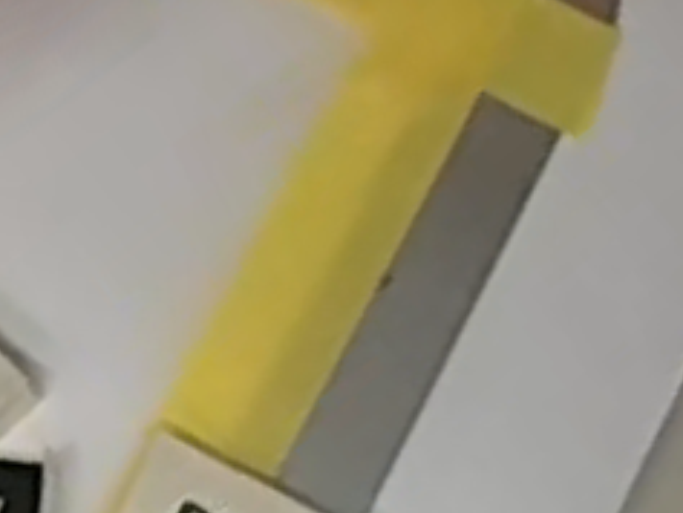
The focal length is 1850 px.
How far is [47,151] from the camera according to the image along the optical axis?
13.95 inches

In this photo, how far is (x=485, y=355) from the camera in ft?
1.15

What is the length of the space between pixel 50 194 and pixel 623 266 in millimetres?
110

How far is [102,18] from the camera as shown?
364mm

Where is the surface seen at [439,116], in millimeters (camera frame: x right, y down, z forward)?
(19, -27, 359)

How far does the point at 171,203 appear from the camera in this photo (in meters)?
0.35

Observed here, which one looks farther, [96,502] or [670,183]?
[670,183]

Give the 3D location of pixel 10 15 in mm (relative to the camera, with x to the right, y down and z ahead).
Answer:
(-66, -48, 365)

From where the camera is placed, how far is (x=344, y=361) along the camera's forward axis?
1.125 ft

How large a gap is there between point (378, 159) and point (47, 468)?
8.6 cm

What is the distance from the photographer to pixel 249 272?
347mm

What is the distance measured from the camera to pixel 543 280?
35.6cm

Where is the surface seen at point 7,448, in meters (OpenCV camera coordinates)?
(-0.060, 0.035, 0.331)

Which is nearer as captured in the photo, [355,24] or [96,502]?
[96,502]

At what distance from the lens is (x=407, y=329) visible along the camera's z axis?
34.7 cm

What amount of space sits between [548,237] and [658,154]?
0.03 metres

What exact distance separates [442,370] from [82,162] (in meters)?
0.08

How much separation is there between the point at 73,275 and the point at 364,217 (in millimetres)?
56

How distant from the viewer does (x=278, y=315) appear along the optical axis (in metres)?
0.34
